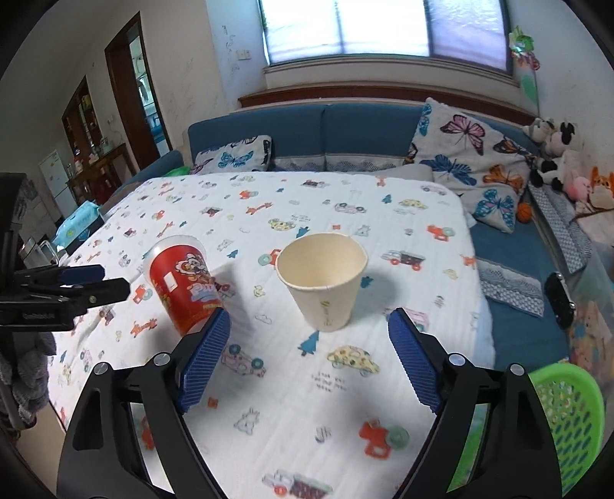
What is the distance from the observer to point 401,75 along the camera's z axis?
128.6 cm

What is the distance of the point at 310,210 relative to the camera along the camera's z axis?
15.81 inches

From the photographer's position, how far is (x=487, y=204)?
728 mm

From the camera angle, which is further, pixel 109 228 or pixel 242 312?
pixel 109 228

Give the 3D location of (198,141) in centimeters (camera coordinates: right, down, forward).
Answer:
(-79.4, -76.0, 144.9)

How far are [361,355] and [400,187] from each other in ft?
1.09

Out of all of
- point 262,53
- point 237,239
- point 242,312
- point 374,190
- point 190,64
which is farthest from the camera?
point 262,53

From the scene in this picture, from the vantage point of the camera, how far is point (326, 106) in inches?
42.35

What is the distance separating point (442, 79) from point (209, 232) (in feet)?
5.93

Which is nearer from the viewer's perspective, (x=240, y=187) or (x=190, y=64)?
(x=240, y=187)

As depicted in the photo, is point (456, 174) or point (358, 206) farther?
point (456, 174)

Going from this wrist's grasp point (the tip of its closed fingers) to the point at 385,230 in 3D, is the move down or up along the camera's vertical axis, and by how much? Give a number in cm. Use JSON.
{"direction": "up", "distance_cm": 6.1}

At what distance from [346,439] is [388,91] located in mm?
1491

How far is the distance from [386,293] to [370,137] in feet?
3.31

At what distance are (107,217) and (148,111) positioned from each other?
2.75 m

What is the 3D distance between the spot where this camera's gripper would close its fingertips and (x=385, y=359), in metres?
0.12

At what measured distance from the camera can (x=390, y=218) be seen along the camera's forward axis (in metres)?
0.36

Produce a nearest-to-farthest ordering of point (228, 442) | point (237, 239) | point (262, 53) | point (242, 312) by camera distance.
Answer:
point (228, 442) < point (242, 312) < point (237, 239) < point (262, 53)

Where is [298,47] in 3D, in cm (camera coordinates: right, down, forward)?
(-8.7, -167.8, 145.2)

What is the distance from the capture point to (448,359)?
0.07 meters

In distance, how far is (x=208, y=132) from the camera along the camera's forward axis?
139.0cm

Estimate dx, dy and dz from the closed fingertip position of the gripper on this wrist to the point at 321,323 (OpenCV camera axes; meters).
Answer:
(0.011, 0.036, 0.090)

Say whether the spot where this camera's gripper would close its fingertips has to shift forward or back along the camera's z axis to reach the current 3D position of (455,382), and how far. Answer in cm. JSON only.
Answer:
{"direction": "back", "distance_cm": 7.0}

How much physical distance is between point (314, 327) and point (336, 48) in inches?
79.85

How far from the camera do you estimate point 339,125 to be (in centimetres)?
108.3

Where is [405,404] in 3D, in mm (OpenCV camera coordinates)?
(86, 139, 163)

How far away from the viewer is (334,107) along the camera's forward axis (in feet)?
3.45
